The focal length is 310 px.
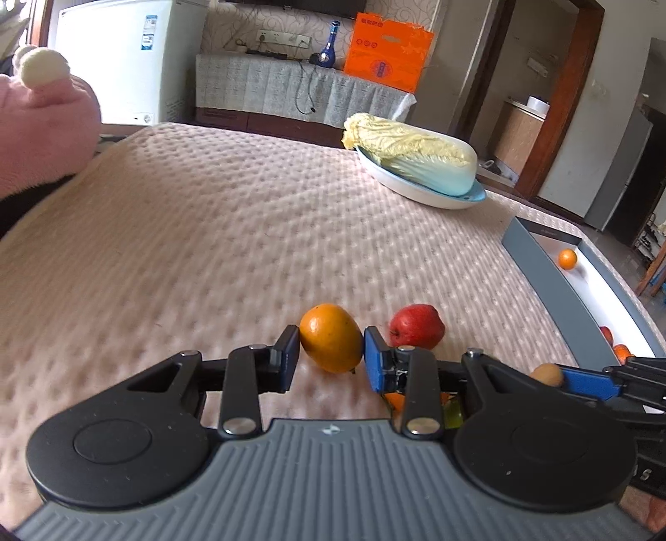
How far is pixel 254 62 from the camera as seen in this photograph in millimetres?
1364

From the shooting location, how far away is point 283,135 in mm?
1634

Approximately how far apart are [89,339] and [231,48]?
212.8 centimetres

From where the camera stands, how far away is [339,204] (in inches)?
13.08

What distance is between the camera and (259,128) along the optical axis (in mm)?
1606

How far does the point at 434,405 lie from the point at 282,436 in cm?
3.7

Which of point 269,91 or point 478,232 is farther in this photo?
point 269,91

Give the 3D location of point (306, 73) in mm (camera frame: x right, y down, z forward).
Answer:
(-132, -981, 1411)

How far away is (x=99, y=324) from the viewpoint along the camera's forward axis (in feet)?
0.485

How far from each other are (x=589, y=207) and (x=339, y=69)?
9.114 feet

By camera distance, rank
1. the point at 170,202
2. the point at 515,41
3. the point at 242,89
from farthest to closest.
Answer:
1. the point at 515,41
2. the point at 242,89
3. the point at 170,202

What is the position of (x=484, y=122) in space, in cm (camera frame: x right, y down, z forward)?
(175.8, -158.8, 300.9)

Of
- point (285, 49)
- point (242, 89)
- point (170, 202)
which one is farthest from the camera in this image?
point (285, 49)

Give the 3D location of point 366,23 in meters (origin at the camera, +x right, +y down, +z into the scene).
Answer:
(0.179, -1.205, 1.233)

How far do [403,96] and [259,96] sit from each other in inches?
30.74

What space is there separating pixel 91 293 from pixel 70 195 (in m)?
0.156

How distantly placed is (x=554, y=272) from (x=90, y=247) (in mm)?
432

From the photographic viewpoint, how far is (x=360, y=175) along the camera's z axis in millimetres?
414

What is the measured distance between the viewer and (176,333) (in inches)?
6.47

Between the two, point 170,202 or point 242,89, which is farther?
point 242,89

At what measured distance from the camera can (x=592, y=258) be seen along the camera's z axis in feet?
1.144

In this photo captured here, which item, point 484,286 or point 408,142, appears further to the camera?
point 408,142

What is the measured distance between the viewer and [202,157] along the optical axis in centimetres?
34.8
